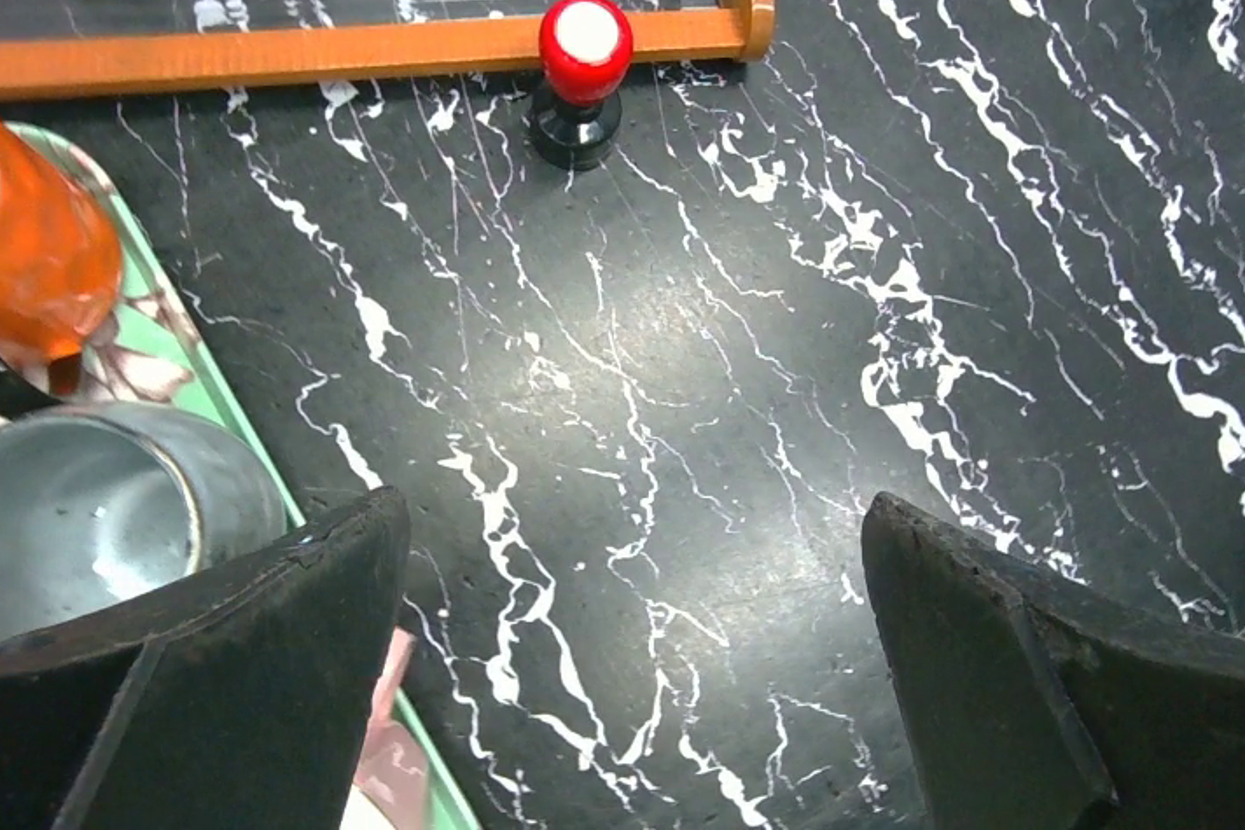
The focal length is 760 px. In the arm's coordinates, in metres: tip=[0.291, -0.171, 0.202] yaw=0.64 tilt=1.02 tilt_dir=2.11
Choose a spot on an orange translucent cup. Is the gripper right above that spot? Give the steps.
Orange translucent cup: pixel (18, 240)
Going straight down, the gripper lands at: (567, 513)
Gap right in the picture ≈ -0.179 m
Gap up in the picture ≈ 0.084 m
Picture right, in the arm's axes = (cos(yaw), sin(yaw)) = (cos(0.64), sin(0.64)) = (0.802, 0.597)
Picture up, in the arm's axes = (-sin(yaw), cos(yaw)) = (-0.597, 0.802)
Move = gap right × picture right + gap up × picture up = -0.179 × (0.802, 0.597) + 0.084 × (-0.597, 0.802) = (-0.194, -0.039) m
New position = tip + move = (0.291, -0.171) + (-0.194, -0.039) = (0.097, -0.210) m
Length of the move = √((-0.194)² + (-0.039)²) = 0.198 m
Lined up (within 0.02 m)? 0.198 ≥ 0.02, so no
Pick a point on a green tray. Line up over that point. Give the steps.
Green tray: pixel (147, 357)
Going straight down, the gripper lands at: (567, 513)
Gap right in the picture ≈ -0.173 m
Gap up in the picture ≈ 0.062 m
Picture right, in the arm's axes = (cos(yaw), sin(yaw)) = (cos(0.64), sin(0.64)) = (0.802, 0.597)
Picture up, in the arm's axes = (-sin(yaw), cos(yaw)) = (-0.597, 0.802)
Move = gap right × picture right + gap up × picture up = -0.173 × (0.802, 0.597) + 0.062 × (-0.597, 0.802) = (-0.176, -0.054) m
New position = tip + move = (0.291, -0.171) + (-0.176, -0.054) = (0.115, -0.225) m
Length of the move = √((-0.176)² + (-0.054)²) = 0.184 m
Lined up before moving (within 0.02 m)? 0.184 ≥ 0.02, so no
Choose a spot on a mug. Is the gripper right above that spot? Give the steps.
Mug: pixel (111, 497)
Going straight down, the gripper lands at: (567, 513)
Gap right in the picture ≈ -0.179 m
Gap up in the picture ≈ 0.005 m
Picture right, in the arm's axes = (cos(yaw), sin(yaw)) = (cos(0.64), sin(0.64)) = (0.802, 0.597)
Picture up, in the arm's axes = (-sin(yaw), cos(yaw)) = (-0.597, 0.802)
Move = gap right × picture right + gap up × picture up = -0.179 × (0.802, 0.597) + 0.005 × (-0.597, 0.802) = (-0.147, -0.103) m
New position = tip + move = (0.291, -0.171) + (-0.147, -0.103) = (0.144, -0.274) m
Length of the move = √((-0.147)² + (-0.103)²) = 0.179 m
Lined up (within 0.02 m)? 0.179 ≥ 0.02, so no
